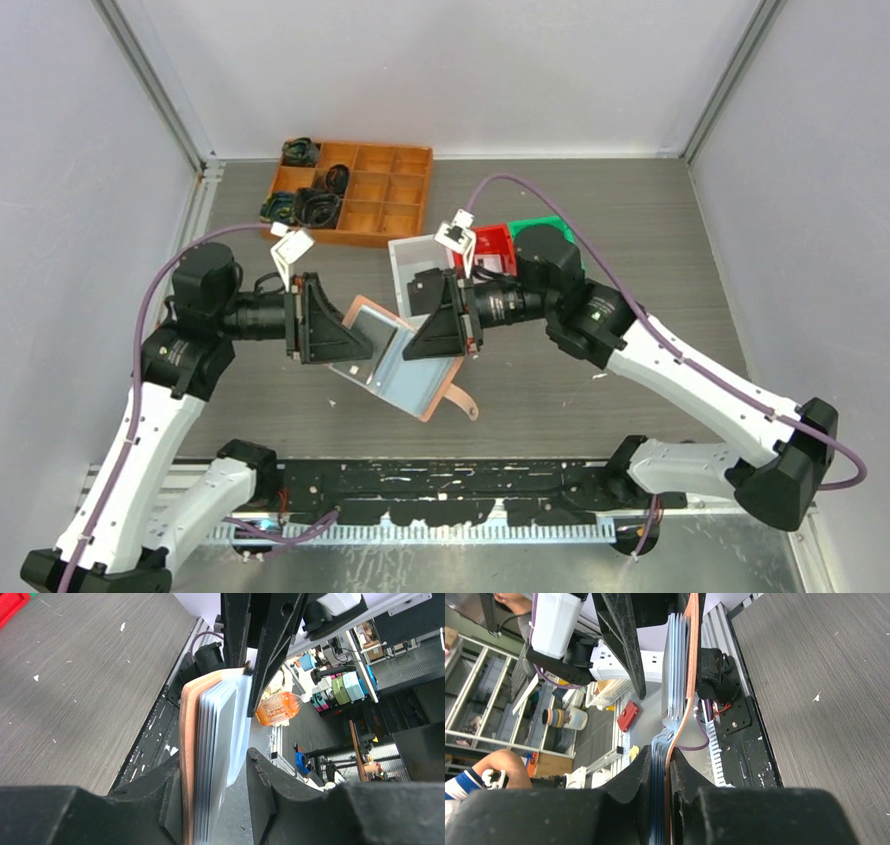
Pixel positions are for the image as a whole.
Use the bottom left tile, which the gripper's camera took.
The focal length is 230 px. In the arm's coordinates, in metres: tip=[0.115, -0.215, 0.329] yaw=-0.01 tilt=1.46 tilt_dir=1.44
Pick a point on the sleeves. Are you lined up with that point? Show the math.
Sleeves: pixel (220, 728)
Where the gripper would land if it went straight down: (60, 805)
Gap right in the image ≈ -0.032 m, ignoring height (the point only appears right of the landing spot because of the viewpoint)
Gap up in the image ≈ -0.010 m, ignoring height (the point only appears above the landing spot because of the viewpoint)
Image right, in the arm's axes = (cos(yaw), sin(yaw)) = (cos(-0.01), sin(-0.01)) = (1.000, -0.010)
Image up, in the arm's axes = (-sin(yaw), cos(yaw)) = (0.010, 1.000)
Move = gap right * image right + gap up * image up = -0.032 * (1.000, -0.010) + (-0.010) * (0.010, 1.000) = (-0.032, -0.010) m
Goal = tip + move = (0.115, -0.215) + (-0.032, -0.010) = (0.083, -0.225) m
Length of the move = sqrt((-0.032)^2 + (-0.010)^2) = 0.034 m
Lined up (within 0.02 m)? 0.034 >= 0.02, so no
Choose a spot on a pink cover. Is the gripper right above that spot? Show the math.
Pink cover: pixel (188, 751)
Where the gripper would land if it went straight down: (60, 805)
Gap right in the image ≈ -0.043 m, ignoring height (the point only appears right of the landing spot because of the viewpoint)
Gap up in the image ≈ -0.022 m, ignoring height (the point only appears above the landing spot because of the viewpoint)
Image right, in the arm's axes = (cos(yaw), sin(yaw)) = (cos(-0.01), sin(-0.01)) = (1.000, -0.010)
Image up, in the arm's axes = (-sin(yaw), cos(yaw)) = (0.010, 1.000)
Move = gap right * image right + gap up * image up = -0.043 * (1.000, -0.010) + (-0.022) * (0.010, 1.000) = (-0.043, -0.022) m
Goal = tip + move = (0.115, -0.215) + (-0.043, -0.022) = (0.072, -0.237) m
Length of the move = sqrt((-0.043)^2 + (-0.022)^2) = 0.048 m
Lined up (within 0.02 m)? 0.048 >= 0.02, so no
